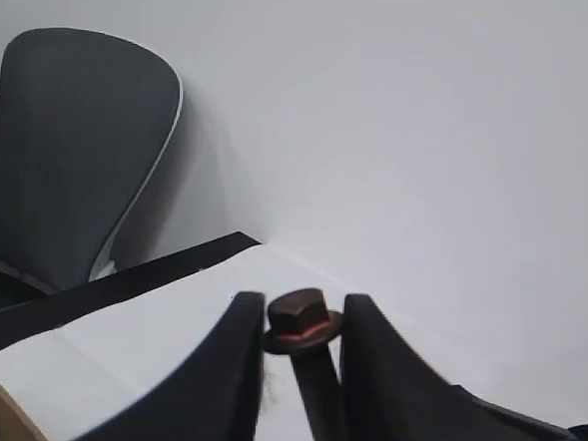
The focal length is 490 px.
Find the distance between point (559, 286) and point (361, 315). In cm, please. 60.7 centimetres.
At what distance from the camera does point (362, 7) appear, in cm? 68.4 centimetres.
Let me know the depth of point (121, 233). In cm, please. 108.0 centimetres.
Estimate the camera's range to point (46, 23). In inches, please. 42.9 inches.
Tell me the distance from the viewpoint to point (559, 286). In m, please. 0.618 metres.
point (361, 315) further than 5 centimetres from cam Yes.
